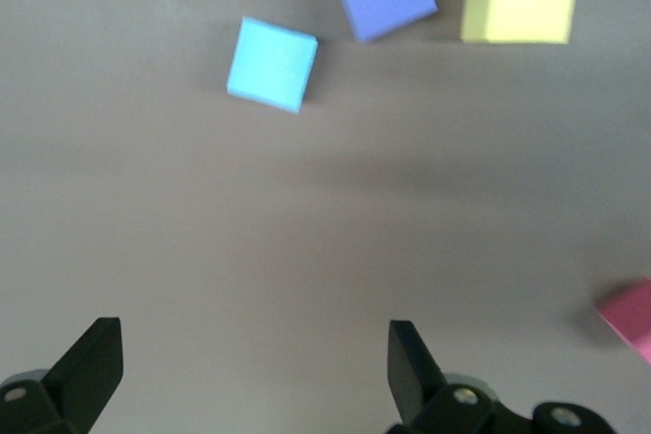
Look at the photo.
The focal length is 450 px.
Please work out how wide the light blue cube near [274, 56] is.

0.062 m.

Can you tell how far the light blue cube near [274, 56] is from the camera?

0.363 m.

